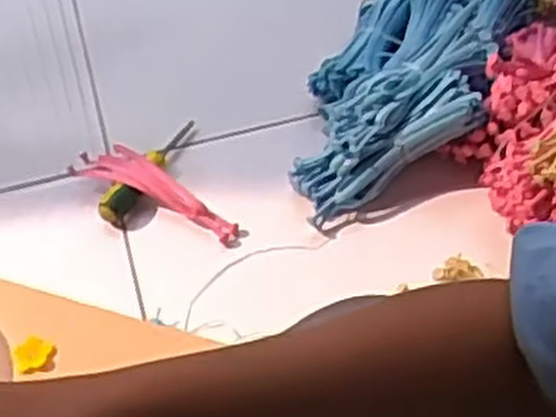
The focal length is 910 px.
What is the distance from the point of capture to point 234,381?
0.320 meters

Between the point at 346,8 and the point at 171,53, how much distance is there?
29.2 centimetres

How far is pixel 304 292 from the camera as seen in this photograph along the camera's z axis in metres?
0.877

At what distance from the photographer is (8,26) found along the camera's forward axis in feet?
4.377

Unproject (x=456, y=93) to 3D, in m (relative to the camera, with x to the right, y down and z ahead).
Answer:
(0.177, -0.114, 0.896)

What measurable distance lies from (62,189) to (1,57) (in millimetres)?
545

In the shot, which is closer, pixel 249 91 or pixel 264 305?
pixel 264 305

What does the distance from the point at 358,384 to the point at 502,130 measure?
0.613m

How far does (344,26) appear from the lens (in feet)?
4.981

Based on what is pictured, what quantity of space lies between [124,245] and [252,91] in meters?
0.724

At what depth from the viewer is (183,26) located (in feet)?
4.578

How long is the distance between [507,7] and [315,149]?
27.8 centimetres

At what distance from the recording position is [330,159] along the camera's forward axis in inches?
35.74

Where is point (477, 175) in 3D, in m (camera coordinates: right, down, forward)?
(0.204, -0.034, 0.923)

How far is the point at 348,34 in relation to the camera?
5.046 ft

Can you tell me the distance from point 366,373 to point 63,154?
1389mm

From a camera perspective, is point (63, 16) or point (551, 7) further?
point (63, 16)

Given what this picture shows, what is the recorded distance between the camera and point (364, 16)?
104.0 cm

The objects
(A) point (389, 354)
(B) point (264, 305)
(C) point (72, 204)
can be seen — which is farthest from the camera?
(C) point (72, 204)

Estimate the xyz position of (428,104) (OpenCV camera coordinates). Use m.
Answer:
(0.149, -0.103, 0.896)

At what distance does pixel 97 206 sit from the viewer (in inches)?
36.33

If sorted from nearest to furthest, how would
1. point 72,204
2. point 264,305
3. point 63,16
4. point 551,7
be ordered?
point 264,305 < point 72,204 < point 551,7 < point 63,16

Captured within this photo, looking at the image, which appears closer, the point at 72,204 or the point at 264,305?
the point at 264,305
